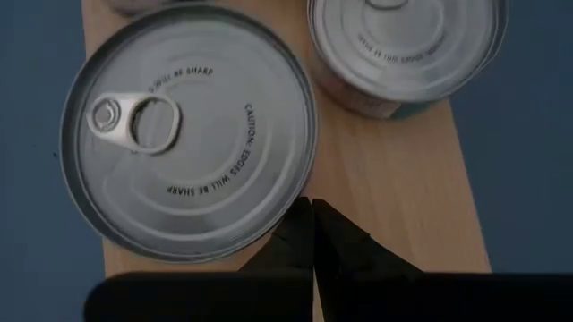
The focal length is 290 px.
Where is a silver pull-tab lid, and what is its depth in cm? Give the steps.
Pixel: (112, 111)
Edges: (128, 148), (137, 93)
Size in pixels = sqrt((137 - 128)**2 + (148 - 93)**2) = 56 px
Real size ~ 1.9 cm
Distance from the camera = focal length * real size / size in pixels = 290 * 1.9 / 56 = 9.8 cm
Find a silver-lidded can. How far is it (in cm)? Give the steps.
Pixel: (188, 139)
Edges: (95, 228), (281, 42)
Size in pixels = sqrt((281 - 95)**2 + (228 - 42)**2) = 263 px
Real size ~ 8.9 cm
Distance from the camera = focal length * real size / size in pixels = 290 * 8.9 / 263 = 9.8 cm
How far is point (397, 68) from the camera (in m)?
0.126
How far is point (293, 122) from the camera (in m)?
0.096
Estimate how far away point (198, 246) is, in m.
0.093
